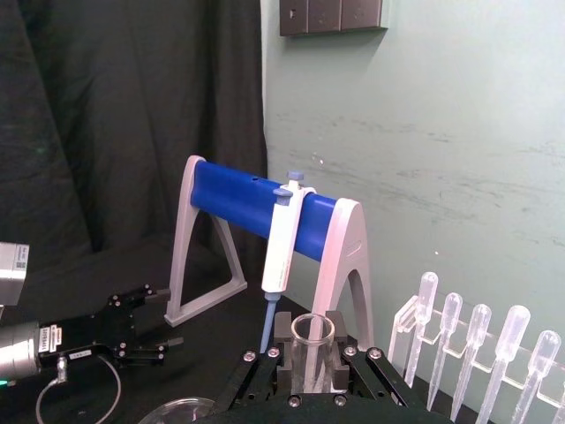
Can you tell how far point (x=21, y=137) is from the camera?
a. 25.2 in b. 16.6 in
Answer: a.
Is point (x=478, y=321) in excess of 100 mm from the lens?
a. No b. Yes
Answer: b.
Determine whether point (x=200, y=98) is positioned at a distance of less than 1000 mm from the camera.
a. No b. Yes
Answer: b.
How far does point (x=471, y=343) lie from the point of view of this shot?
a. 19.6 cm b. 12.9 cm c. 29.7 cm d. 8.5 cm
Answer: c.
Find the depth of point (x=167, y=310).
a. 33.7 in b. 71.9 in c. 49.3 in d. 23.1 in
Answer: d.
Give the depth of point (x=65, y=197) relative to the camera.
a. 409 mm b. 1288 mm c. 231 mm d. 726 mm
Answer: d.
